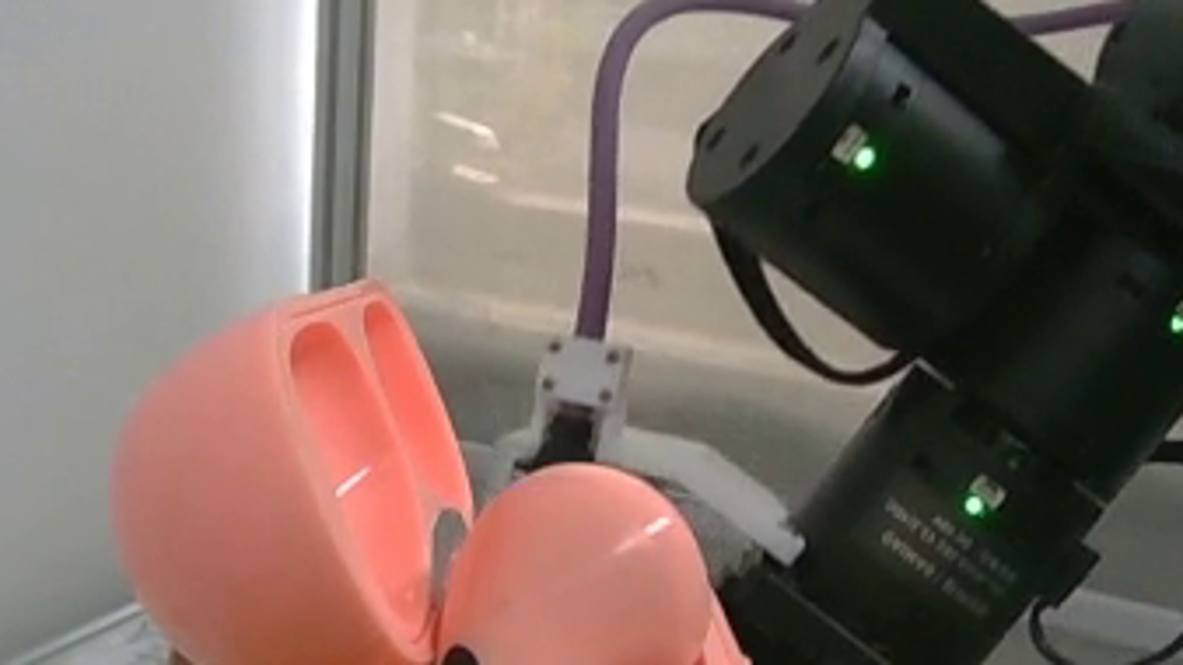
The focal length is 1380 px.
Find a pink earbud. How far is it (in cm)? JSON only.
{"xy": [575, 610], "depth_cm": 7.3}
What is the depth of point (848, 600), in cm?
31.0
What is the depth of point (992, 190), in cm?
28.7
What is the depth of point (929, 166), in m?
0.282
